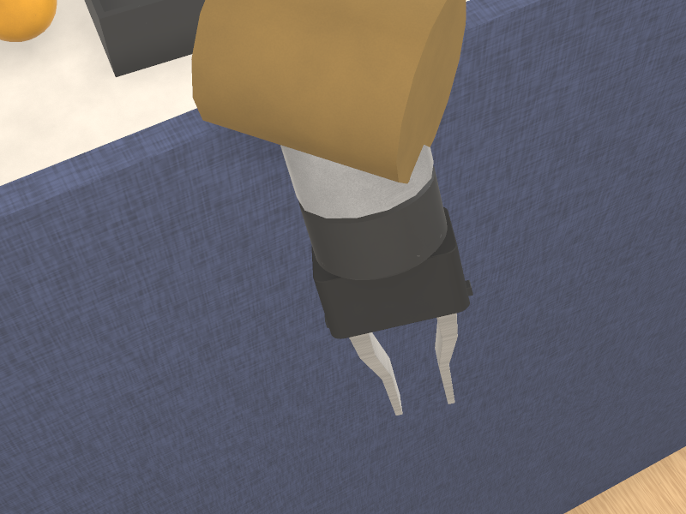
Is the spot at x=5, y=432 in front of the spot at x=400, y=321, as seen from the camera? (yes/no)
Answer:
no
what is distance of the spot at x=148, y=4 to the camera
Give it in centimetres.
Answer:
From the lens, the spot at x=148, y=4 is about 94.0 centimetres away.
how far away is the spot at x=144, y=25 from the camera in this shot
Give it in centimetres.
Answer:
The camera sees the spot at x=144, y=25 at a depth of 95.7 centimetres.
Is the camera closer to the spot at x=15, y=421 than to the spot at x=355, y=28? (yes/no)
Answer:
no
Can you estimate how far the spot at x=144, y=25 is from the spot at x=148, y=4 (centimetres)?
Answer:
The spot at x=148, y=4 and the spot at x=144, y=25 sit about 2.3 centimetres from each other.
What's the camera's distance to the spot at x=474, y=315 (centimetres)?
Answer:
The image puts the spot at x=474, y=315 at a depth of 89.3 centimetres.
